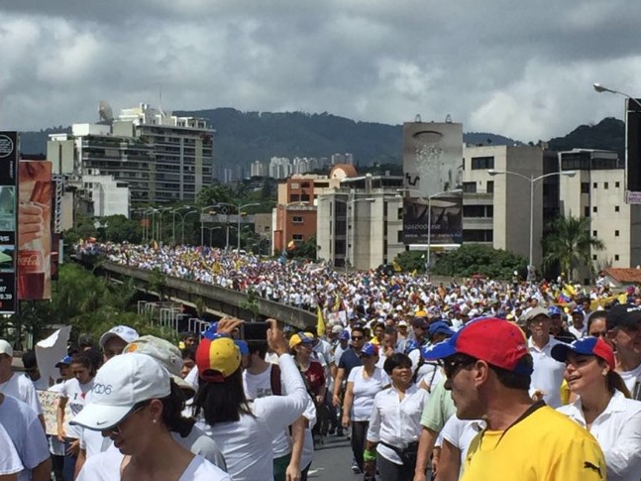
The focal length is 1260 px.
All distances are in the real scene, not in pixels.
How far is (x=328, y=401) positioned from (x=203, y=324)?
51188 mm

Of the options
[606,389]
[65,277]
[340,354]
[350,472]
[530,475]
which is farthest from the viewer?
[65,277]

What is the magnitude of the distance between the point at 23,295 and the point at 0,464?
77.8ft

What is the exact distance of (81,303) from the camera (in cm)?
5254

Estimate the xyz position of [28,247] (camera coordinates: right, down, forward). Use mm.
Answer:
(-6655, 158, 28808)

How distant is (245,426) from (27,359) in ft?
24.7

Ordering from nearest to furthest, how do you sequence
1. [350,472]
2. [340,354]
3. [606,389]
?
[606,389] < [350,472] < [340,354]

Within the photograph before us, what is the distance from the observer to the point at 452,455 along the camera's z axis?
7.58 metres

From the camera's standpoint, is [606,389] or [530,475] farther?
[606,389]

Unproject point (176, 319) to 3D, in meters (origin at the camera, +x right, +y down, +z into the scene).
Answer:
(-8.96, 4.95, 78.91)

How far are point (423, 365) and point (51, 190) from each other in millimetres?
19397

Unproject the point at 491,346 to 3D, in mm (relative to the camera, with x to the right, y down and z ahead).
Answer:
(637, 394, 4693)

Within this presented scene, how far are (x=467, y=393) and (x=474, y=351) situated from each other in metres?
0.16

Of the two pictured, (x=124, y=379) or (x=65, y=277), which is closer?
(x=124, y=379)

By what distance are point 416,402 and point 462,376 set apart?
6083mm

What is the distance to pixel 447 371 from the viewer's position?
15.7ft

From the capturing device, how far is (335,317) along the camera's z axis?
109 feet

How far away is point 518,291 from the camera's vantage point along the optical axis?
44098mm

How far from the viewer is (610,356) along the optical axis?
641cm

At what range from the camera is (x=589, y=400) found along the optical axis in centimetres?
630

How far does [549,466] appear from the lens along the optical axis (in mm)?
4290

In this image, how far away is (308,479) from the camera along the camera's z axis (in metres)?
14.6
